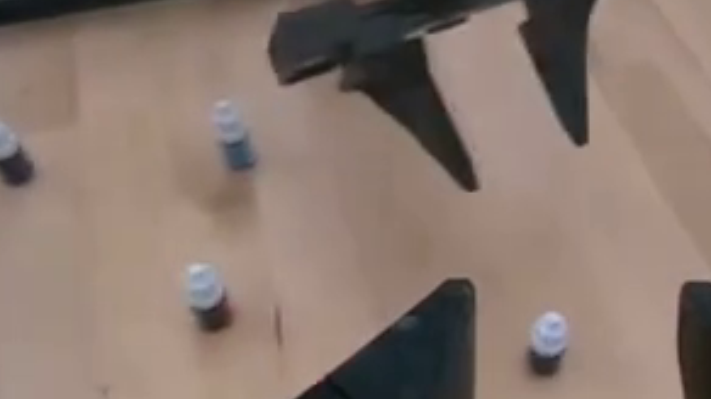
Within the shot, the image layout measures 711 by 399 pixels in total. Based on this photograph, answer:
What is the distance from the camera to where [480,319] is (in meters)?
0.425

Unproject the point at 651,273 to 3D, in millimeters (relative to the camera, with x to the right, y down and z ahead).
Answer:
(170, 43, 431)

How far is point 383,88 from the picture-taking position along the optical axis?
35.8cm

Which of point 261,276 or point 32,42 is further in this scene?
point 32,42

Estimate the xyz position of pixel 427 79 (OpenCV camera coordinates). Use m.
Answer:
(0.033, -0.053, 0.346)

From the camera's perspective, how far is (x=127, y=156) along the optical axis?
51.9cm

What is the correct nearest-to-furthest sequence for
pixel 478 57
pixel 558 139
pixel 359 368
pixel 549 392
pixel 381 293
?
pixel 359 368 → pixel 549 392 → pixel 381 293 → pixel 558 139 → pixel 478 57

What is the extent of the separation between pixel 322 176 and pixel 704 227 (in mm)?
234

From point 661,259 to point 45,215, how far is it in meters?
0.358

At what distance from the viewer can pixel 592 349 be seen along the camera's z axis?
40.8cm

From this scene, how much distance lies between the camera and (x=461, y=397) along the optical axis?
8.9 cm

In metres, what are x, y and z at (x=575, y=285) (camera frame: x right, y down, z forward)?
(0.125, 0.049, 0.431)

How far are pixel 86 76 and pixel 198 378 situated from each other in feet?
0.799

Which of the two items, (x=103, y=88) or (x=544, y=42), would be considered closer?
(x=544, y=42)

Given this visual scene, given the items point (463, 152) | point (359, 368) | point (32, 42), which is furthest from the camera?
point (32, 42)

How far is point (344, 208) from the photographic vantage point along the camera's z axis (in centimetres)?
48.0

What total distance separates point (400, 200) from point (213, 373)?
14.4 cm

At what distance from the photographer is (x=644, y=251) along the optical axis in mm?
440

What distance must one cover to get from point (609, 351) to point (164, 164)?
290 millimetres

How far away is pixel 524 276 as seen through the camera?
439 millimetres

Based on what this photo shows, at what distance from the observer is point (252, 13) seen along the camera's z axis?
1.949 ft

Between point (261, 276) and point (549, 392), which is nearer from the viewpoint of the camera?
point (549, 392)

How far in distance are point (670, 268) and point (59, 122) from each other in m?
0.391
